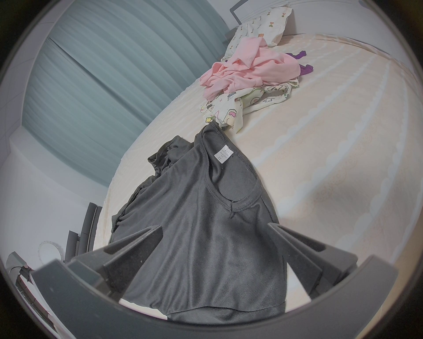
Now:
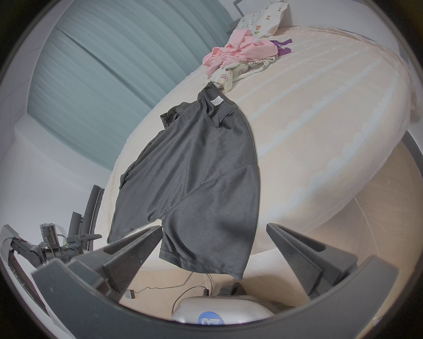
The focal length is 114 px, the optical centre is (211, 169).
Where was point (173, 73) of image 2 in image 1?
[168, 88]
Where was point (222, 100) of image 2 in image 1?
[231, 152]
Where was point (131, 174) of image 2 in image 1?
[122, 224]
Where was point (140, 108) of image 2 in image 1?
[135, 125]
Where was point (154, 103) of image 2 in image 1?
[149, 120]
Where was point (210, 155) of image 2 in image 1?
[219, 264]
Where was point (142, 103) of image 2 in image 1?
[137, 120]
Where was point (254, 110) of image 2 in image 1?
[288, 193]
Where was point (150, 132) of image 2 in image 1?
[141, 164]
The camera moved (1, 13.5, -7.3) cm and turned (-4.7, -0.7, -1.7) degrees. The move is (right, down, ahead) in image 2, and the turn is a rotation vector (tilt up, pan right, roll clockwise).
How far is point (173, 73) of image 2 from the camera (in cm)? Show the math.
Same point in image 1: (168, 88)
Lens distortion: too large to triangulate
Depth by eye ≈ 115.8 cm
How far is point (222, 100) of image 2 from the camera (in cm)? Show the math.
Same point in image 1: (231, 152)
Lens distortion: too large to triangulate
Depth by eye ≈ 26.8 cm
